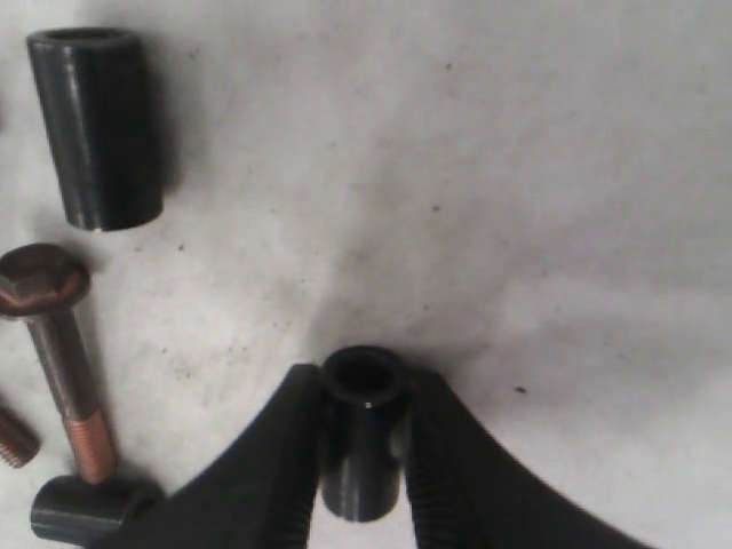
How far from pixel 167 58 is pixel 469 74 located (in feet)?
0.183

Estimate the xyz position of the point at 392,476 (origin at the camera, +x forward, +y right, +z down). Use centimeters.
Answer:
(11.5, 0.5, 4.6)

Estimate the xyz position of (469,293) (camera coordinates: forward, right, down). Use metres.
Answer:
(0.109, 0.020, 0.008)

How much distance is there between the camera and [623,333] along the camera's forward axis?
0.342 ft

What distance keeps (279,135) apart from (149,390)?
82mm

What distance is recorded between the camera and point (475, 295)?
0.359 ft

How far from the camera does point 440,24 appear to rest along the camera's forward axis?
9.0 centimetres

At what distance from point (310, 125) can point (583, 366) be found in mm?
70

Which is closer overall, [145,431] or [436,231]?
[436,231]

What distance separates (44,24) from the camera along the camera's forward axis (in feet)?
0.359

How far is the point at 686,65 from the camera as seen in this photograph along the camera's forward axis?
0.274 ft

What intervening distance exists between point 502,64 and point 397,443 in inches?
2.84

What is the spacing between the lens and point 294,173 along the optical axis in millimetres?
108

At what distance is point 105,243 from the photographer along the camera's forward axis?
0.129 metres

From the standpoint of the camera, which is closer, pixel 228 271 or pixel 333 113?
pixel 333 113

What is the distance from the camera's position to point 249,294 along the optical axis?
124mm

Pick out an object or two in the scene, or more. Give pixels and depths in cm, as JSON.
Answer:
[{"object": "tabletop", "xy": [573, 173], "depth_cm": 9.4}, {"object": "black sleeve", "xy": [363, 456], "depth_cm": 10.9}, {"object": "loose bolt", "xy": [63, 353], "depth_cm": 13.5}]
